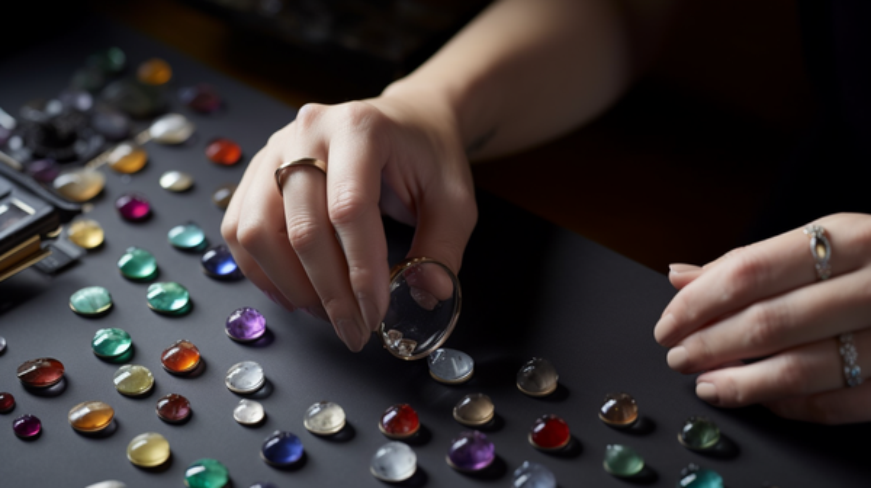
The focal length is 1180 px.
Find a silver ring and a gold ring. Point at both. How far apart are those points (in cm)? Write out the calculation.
Silver ring: pixel (819, 250), depth ≈ 39.4 cm
Gold ring: pixel (296, 163), depth ≈ 43.1 cm
Difference across the image ≈ 18.2 cm
Depth difference = 43.1 − 39.4 = 3.7 cm
Total distance = √(difference across the image² + depth difference²) = √(18.2² + 3.7²) = 18.6 cm
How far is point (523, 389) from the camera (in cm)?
41.8
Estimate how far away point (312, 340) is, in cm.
44.3
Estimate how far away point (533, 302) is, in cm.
45.2
